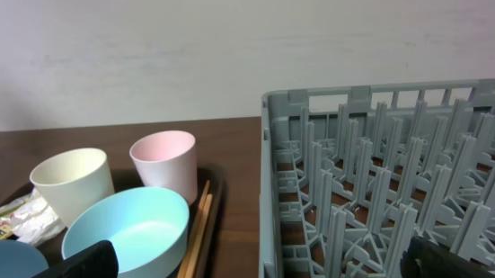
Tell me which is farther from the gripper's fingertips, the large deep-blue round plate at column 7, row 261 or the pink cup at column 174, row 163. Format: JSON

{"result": "large deep-blue round plate"}

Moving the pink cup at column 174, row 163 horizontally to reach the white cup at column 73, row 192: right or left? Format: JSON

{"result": "left"}

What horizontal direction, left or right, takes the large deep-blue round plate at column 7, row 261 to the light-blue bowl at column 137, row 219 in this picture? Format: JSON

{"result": "right"}

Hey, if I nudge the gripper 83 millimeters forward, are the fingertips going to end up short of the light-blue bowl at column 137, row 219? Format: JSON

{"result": true}

